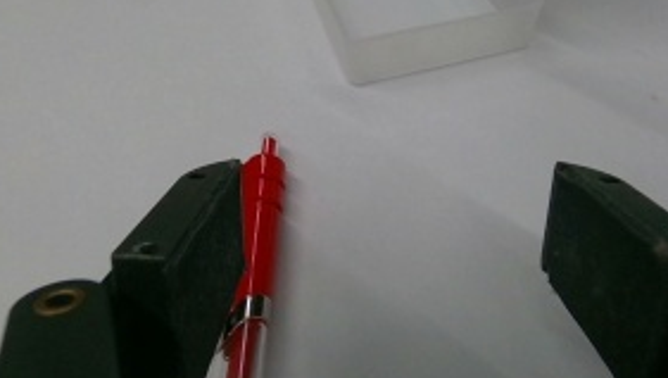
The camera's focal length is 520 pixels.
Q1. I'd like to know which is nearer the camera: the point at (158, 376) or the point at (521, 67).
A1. the point at (158, 376)

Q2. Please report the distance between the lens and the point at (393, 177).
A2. 15.7 cm

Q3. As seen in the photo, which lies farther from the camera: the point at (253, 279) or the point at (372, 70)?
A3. the point at (372, 70)

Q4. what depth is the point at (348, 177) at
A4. 15.8 cm

